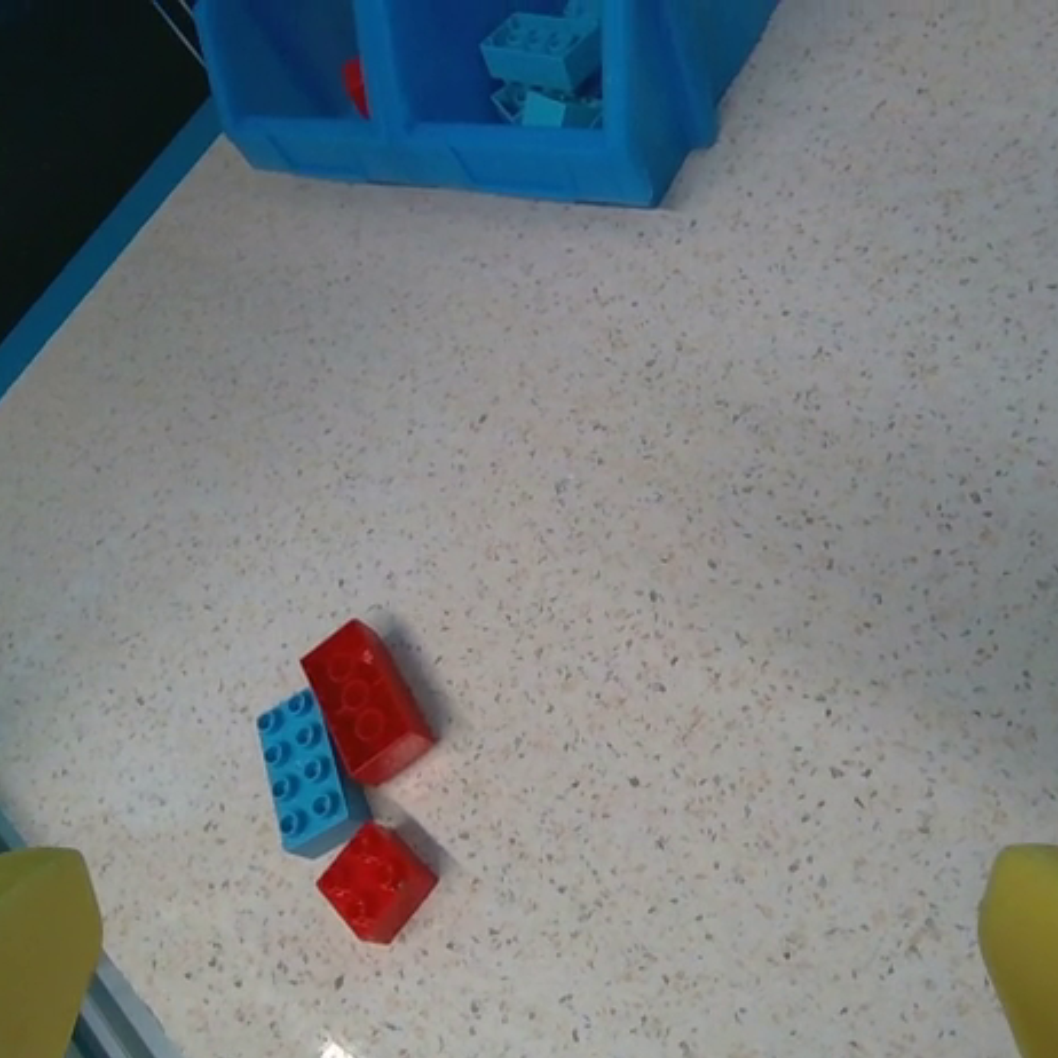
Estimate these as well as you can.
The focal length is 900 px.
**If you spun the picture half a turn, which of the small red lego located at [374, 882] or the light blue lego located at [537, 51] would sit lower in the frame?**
the light blue lego

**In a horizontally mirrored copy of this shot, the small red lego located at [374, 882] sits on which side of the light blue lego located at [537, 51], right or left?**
right

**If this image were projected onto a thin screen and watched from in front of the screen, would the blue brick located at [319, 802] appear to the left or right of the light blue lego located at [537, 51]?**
left

